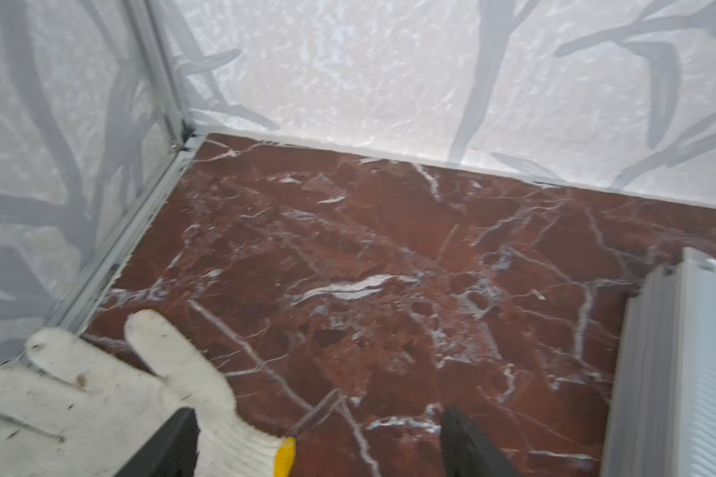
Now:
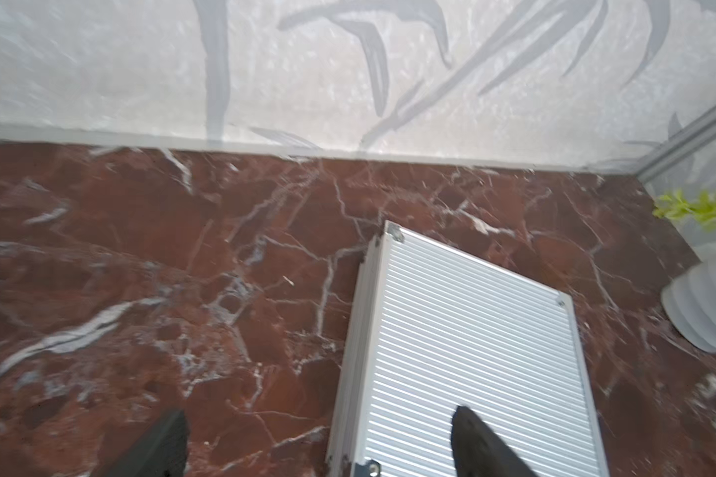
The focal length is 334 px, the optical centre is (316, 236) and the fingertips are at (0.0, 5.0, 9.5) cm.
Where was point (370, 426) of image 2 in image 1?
[696, 462]
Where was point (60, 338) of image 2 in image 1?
[340, 288]
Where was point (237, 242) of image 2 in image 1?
[482, 248]
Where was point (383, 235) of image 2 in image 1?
[682, 263]
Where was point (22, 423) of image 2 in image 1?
[315, 340]
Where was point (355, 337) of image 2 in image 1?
[641, 370]
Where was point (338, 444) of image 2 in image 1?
[629, 475]
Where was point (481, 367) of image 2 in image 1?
out of view
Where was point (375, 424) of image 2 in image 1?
[704, 462]
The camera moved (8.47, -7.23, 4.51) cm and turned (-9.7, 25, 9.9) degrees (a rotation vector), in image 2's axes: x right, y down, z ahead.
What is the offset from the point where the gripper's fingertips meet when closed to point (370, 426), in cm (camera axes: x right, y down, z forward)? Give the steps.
Match in image 1: (696, 462)
Lens distortion: small
Without the rotation = (696, 462) rotated by (9.7, -25, -9.9) degrees = (466, 304)
Disparity in y = 304 - 426 = -122 px
Pixels from centre = 304 - 236 = 68 px
Depth = (focal length * move down - pixels from centre * move ahead) / disparity = (334 * (-7.23) - 68 * 4.51) / (-122) = (-2414.82 - 306.68) / (-122) = -2721.5 / (-122) = 22.3 cm
Right of the camera ≈ 3.6 cm
Down from the camera ≈ 11.9 cm
From the fingertips = (right, down, depth) - fingertips = (3.6, 11.9, 22.3) - (0.0, 5.0, 9.5) = (3.6, 6.9, 12.8) cm
Between the fingers? no
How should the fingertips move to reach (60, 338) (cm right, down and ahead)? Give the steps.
Match in image 1: (340, 288)
Lens distortion: small
Without the rotation = (340, 288) rotated by (9.7, -25, -9.9) degrees = (194, 240)
Disparity in x = 194 - 60 = 134 px
Pixels from centre = 194 - 316 = -122 px
Depth = (focal length * move right - pixels from centre * move ahead) / disparity = (334 * 8.47 - (-122) * 4.51) / 134 = (2828.98 - (-550.22)) / 134 = 3379.2 / 134 = 25.2 cm
Right of the camera ≈ -19.4 cm
Down from the camera ≈ 7.2 cm
From the fingertips = (right, down, depth) - fingertips = (-19.4, 7.2, 25.2) - (0.0, 5.0, 9.5) = (-19.4, 2.2, 15.7) cm
Between the fingers? no
